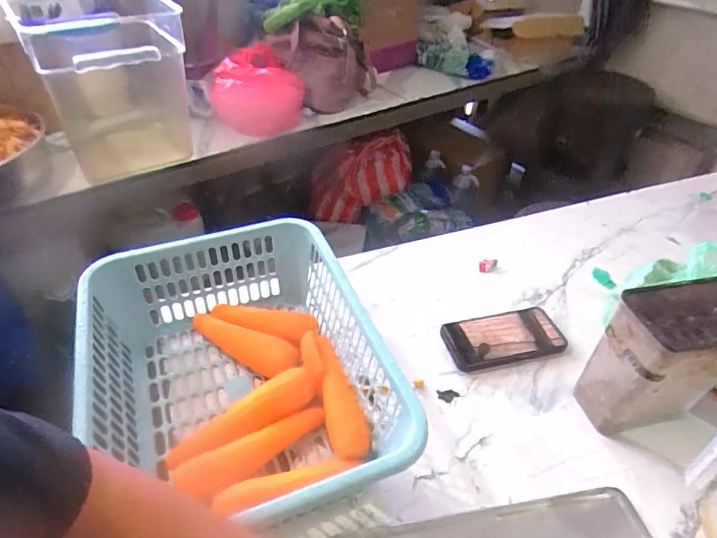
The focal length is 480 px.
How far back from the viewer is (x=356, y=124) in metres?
1.291

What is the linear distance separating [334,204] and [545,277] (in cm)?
105.0

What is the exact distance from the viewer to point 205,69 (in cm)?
121.8

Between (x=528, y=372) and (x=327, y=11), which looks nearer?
(x=528, y=372)

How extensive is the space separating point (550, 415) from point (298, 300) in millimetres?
381

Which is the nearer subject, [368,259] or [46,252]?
[368,259]

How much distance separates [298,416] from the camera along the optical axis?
0.575 meters

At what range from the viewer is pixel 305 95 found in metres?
1.260

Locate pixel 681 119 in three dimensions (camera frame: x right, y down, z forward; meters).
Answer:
(1.144, -0.533, 1.705)

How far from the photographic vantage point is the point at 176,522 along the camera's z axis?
308 mm

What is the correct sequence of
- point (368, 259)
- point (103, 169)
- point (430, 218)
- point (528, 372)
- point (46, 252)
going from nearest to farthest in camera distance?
point (528, 372) < point (368, 259) < point (103, 169) < point (46, 252) < point (430, 218)

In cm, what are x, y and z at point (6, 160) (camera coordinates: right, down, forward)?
(-69.0, -21.4, 90.3)

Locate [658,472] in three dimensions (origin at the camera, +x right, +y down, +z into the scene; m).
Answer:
(0.345, 0.234, 0.567)

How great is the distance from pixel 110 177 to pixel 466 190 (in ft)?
4.913

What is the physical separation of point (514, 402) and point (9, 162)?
1.008 metres

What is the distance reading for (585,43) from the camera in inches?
73.93

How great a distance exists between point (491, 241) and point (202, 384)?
1.694ft

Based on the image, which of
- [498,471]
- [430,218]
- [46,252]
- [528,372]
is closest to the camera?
[498,471]

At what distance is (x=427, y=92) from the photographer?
1.492 meters

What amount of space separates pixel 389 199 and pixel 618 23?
114.1 centimetres

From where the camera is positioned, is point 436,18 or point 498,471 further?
point 436,18

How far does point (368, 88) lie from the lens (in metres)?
1.502

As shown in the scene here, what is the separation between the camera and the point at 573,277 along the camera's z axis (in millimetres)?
767
